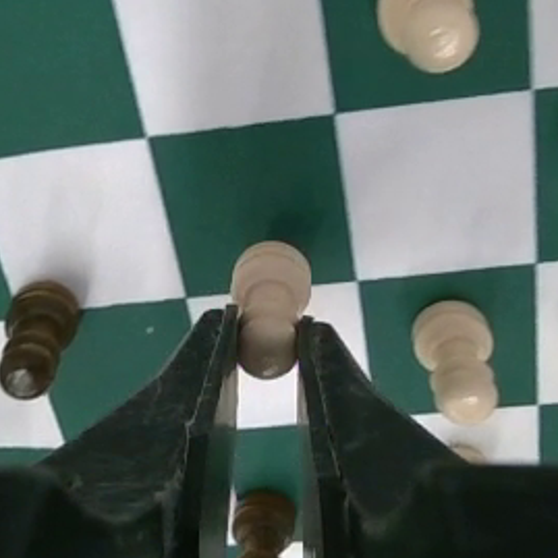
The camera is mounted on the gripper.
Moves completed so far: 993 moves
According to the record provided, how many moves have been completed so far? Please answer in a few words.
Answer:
993 moves
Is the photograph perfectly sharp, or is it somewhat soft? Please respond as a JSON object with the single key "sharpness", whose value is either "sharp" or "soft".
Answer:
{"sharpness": "soft"}
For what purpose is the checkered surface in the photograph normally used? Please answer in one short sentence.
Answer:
It is normally used for playing board games such as chess.
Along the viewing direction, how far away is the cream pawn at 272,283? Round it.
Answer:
The cream pawn at 272,283 sits 15 cm from the camera.
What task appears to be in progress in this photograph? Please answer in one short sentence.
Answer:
A gripper appears to be picking up or placing a pale game piece.
